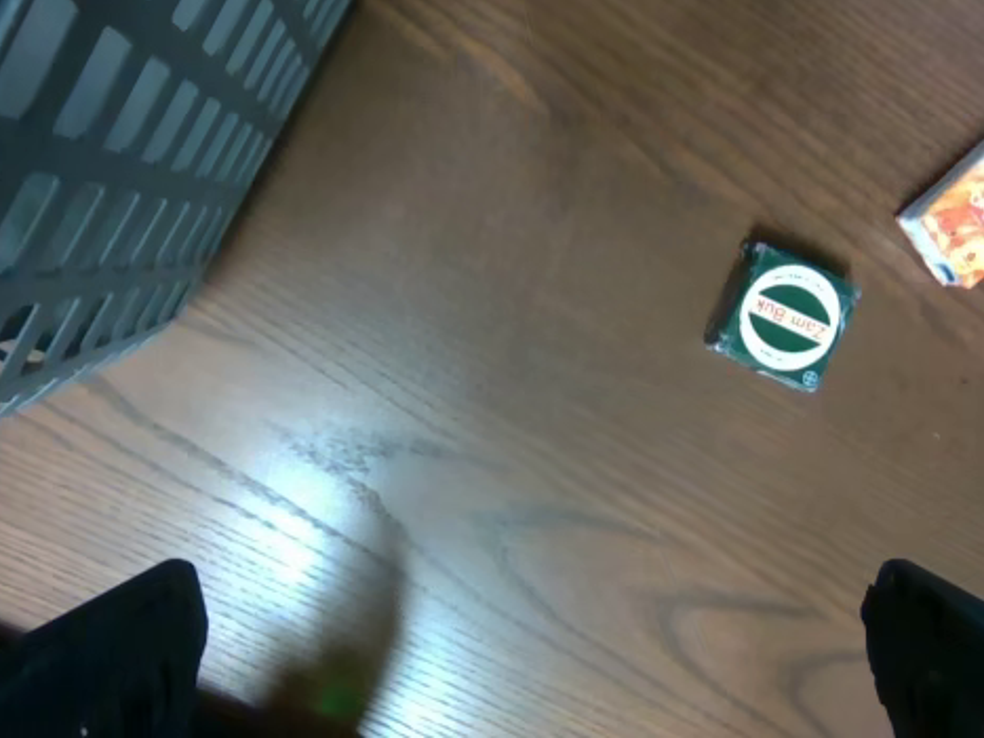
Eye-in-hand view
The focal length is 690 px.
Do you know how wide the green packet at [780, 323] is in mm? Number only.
63

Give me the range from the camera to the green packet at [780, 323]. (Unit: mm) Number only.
362

